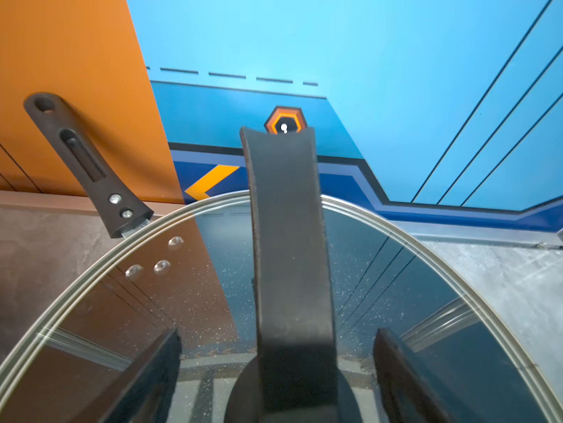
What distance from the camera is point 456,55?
0.21m

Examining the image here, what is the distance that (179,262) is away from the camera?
0.21 metres

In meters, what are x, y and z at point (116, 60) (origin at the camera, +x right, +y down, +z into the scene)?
(-0.150, -0.128, 0.210)

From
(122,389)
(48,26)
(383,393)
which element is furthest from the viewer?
(48,26)

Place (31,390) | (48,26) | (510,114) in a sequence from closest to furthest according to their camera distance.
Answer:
(31,390)
(48,26)
(510,114)

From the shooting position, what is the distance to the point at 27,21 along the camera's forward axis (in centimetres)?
18.8

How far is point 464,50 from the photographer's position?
20.5cm

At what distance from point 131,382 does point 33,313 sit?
0.828 ft

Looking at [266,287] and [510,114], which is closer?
[266,287]

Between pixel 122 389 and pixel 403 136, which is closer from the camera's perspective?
pixel 122 389

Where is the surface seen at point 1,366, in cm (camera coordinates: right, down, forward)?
(-14.8, 7.6, 12.4)

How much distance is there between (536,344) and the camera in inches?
9.92

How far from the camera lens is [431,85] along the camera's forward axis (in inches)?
8.87

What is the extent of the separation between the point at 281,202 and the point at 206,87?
0.584 ft

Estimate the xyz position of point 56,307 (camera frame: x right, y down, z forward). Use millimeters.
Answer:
(-141, 56, 146)

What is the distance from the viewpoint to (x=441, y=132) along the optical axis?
260mm

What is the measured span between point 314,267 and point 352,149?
8.37 inches

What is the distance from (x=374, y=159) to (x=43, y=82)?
35.5cm

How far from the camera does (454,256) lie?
12.17 inches

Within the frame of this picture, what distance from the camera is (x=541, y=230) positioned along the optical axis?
0.37 metres

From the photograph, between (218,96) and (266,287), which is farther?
(218,96)

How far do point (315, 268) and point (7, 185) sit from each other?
45.6 cm

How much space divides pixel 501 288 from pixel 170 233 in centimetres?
37.2
